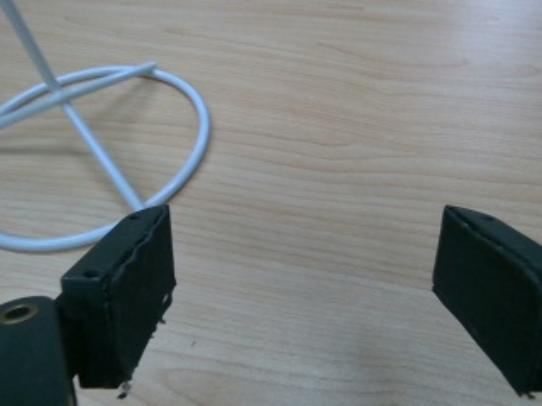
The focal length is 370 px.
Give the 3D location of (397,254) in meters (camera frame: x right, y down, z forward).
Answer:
(0.053, 0.022, 0.153)

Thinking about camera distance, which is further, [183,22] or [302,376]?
[183,22]

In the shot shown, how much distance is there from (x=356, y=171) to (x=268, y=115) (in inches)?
2.44

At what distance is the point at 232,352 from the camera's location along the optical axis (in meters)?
0.133

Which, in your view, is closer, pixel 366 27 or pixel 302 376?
pixel 302 376

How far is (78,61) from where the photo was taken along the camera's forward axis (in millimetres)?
254

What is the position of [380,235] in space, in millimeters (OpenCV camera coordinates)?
(47, 14, 159)

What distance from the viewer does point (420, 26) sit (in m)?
0.259

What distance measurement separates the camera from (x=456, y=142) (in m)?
0.190

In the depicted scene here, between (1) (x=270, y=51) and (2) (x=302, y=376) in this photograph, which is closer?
(2) (x=302, y=376)

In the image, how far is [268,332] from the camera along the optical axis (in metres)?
0.137

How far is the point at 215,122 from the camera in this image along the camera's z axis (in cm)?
20.8

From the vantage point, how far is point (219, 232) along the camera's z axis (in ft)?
0.538

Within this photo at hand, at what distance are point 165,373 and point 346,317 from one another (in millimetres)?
69

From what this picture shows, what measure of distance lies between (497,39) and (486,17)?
0.096 ft

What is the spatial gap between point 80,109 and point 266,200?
13.5cm

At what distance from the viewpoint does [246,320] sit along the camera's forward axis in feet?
0.459

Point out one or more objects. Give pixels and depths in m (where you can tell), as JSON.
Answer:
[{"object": "bare wooden desk", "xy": [354, 127], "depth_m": 0.200}, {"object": "white wire rack", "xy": [193, 110]}]
